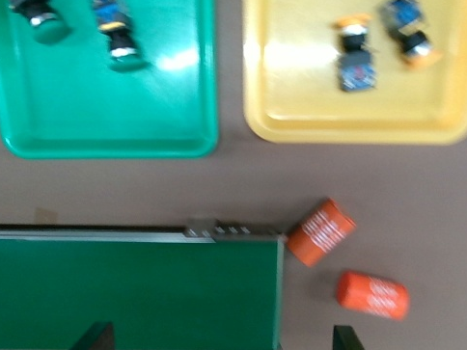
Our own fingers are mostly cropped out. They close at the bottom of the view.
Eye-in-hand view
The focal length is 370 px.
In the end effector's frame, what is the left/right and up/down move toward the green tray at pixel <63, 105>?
21.2 cm to the left, 13.7 cm up
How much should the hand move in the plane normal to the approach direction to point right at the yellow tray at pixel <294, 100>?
6.5 cm to the right, 14.2 cm up
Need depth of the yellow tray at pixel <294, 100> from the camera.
44.6 cm
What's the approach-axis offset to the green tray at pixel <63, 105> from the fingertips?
30.1 cm
